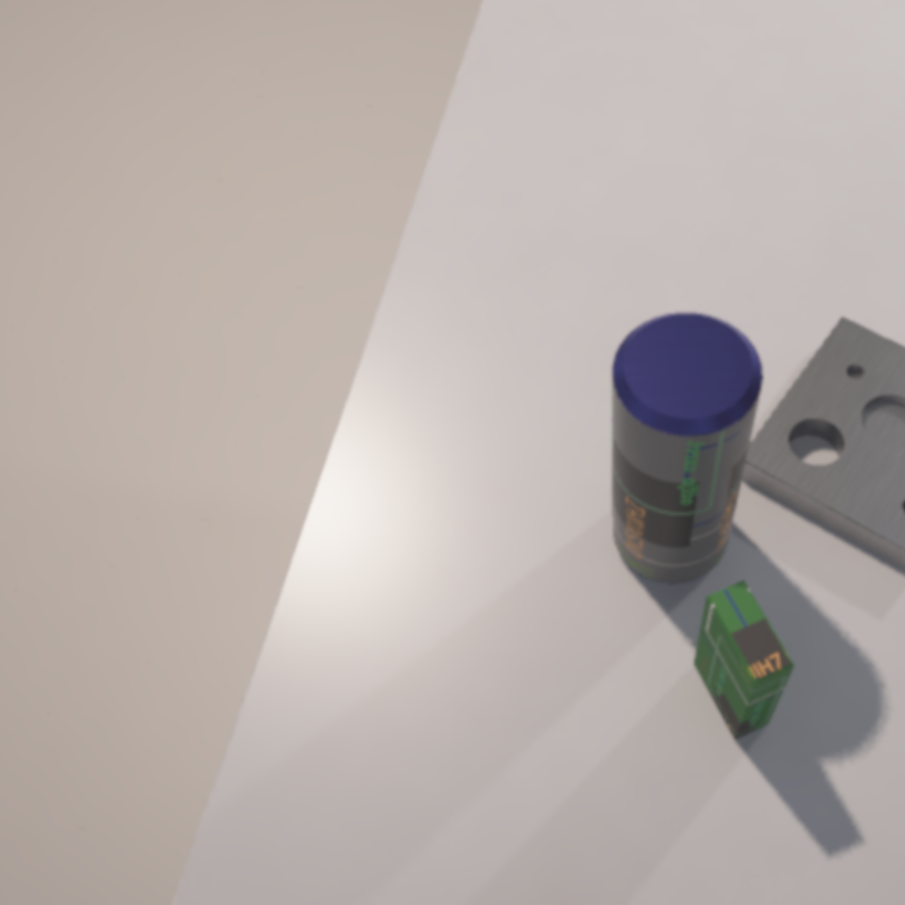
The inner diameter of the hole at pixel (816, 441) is 0.025 meters.
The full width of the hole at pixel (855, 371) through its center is 0.009 meters.
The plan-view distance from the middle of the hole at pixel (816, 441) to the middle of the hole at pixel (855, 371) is 0.045 meters.
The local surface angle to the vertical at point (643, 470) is 0°.
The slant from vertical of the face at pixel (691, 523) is 0°.
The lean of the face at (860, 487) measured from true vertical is 90°.
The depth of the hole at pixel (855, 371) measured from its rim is 0.005 meters.
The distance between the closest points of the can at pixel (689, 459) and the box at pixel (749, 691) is 0.033 meters.
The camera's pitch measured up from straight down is 32°.
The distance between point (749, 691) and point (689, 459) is 0.088 meters.
